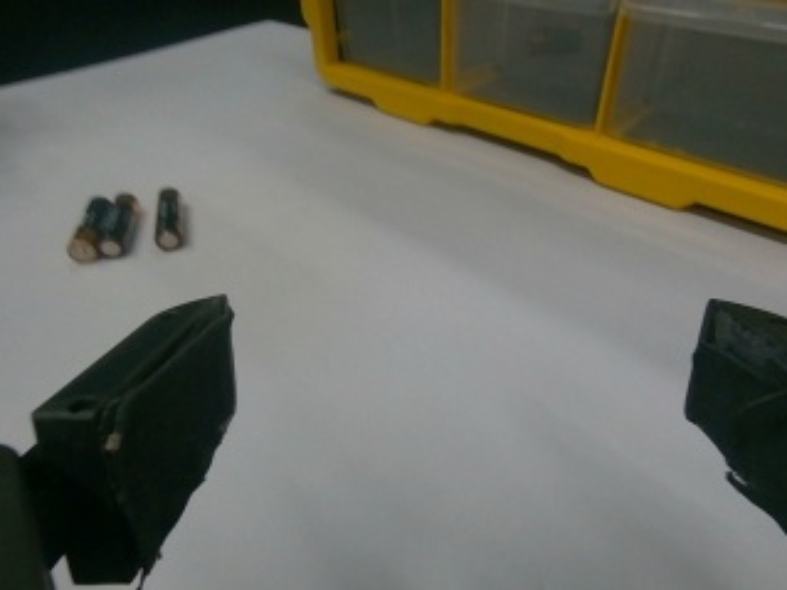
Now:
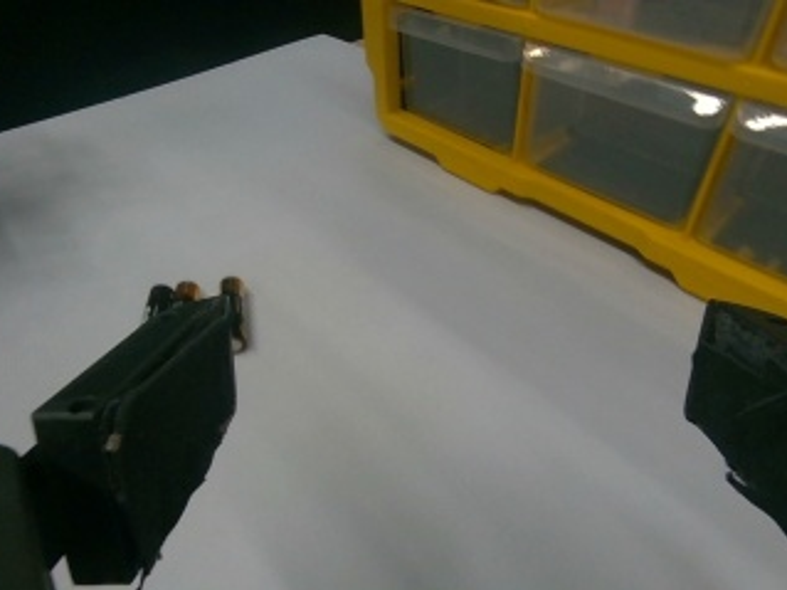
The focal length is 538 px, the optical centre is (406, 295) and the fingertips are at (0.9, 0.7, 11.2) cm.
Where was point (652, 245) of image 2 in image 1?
[568, 145]
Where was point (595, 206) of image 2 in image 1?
[517, 119]
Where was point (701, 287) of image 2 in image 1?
[615, 177]
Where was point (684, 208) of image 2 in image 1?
[595, 106]
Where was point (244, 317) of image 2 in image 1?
[181, 219]
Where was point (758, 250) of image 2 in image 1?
[664, 141]
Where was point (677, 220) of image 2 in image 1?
[589, 121]
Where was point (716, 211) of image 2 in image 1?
[624, 108]
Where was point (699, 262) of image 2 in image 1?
[610, 152]
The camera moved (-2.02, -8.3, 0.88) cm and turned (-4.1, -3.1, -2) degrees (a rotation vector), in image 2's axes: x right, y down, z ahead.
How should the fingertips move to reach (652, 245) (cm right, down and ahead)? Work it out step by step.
Same point in image 1: (568, 145)
Lens distortion: small
Without the rotation = (568, 145) rotated by (4.1, 3.1, 2) degrees = (611, 106)
Parallax in y = 106 - 245 = -139 px
Pixels from centre = 106 - 295 = -189 px
Depth = (focal length · move down - pixels from centre · move ahead) / parallax = (538 · (-8.3) - (-189) · 0.88) / (-139) = (-4465.4 - (-166.32)) / (-139) = -4299.08 / (-139) = 30.9 cm
Right of the camera = (x - centre x) · depth / focal length = (652 - 406) · 30.9 / 538 = 14.1 cm
Down from the camera = (y - centre y) · depth / focal length = (245 - 295) · 30.9 / 538 = -2.9 cm
Offset = (right, down, depth) - fingertips = (14.1, -2.9, 30.9) - (0.9, 0.7, 11.2) = (13.2, -3.6, 19.7) cm
Between the fingers? no
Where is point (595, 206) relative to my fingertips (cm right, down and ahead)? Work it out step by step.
Same point in image 1: (517, 119)
Lens distortion: small
Without the rotation = (517, 119) rotated by (4.1, 3.1, 2) degrees = (558, 77)
Parallax in y = 77 - 206 = -129 px
Pixels from centre = 77 - 295 = -218 px
Depth = (focal length · move down - pixels from centre · move ahead) / parallax = (538 · (-8.3) - (-218) · 0.88) / (-129) = (-4465.4 - (-191.84)) / (-129) = -4273.56 / (-129) = 33.1 cm
Right of the camera = (x - centre x) · depth / focal length = (595 - 406) · 33.1 / 538 = 11.6 cm
Down from the camera = (y - centre y) · depth / focal length = (206 - 295) · 33.1 / 538 = -5.5 cm
Offset = (right, down, depth) - fingertips = (11.6, -5.5, 33.1) - (0.9, 0.7, 11.2) = (10.7, -6.2, 21.9) cm
Between the fingers? no
